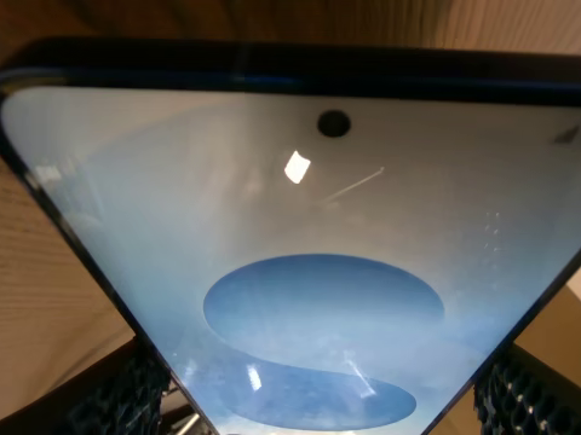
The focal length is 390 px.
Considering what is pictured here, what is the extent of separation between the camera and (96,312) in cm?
17.0

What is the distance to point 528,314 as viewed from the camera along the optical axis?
0.07 metres

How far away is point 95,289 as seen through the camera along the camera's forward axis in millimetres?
153

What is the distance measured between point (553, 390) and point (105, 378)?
0.256 feet

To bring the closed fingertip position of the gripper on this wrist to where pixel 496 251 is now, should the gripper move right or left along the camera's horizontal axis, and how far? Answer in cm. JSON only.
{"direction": "right", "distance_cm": 2.4}

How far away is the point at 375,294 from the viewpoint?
2.62 inches

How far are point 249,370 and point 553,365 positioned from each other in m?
1.01

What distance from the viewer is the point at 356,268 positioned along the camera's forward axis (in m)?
0.06

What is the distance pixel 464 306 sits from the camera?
6.7cm

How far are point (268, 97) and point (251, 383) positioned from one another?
71 mm

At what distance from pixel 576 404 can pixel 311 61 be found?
0.215 feet

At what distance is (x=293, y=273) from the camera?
0.07 m

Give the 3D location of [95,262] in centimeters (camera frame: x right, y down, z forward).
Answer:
(-3.2, 0.7, 6.7)

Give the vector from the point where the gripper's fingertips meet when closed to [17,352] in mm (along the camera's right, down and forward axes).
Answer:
(-113, 19, 67)

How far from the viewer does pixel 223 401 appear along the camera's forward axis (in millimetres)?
100

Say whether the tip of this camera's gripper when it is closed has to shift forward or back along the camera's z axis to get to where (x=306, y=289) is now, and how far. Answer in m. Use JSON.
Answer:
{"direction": "back", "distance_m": 0.028}

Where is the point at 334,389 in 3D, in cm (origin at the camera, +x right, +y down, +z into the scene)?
(1.0, 4.0, 9.1)

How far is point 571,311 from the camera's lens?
857 mm

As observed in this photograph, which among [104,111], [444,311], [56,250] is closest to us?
[104,111]

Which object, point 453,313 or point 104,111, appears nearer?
point 104,111

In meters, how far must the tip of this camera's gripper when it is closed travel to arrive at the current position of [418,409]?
0.03

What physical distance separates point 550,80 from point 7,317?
0.16m

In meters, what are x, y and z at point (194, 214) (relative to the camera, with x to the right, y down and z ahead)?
(-0.014, 0.000, 0.058)

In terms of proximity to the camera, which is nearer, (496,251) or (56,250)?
(496,251)

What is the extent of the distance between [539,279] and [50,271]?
5.21 inches

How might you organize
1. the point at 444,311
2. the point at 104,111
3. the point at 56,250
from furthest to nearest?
the point at 56,250 > the point at 444,311 > the point at 104,111
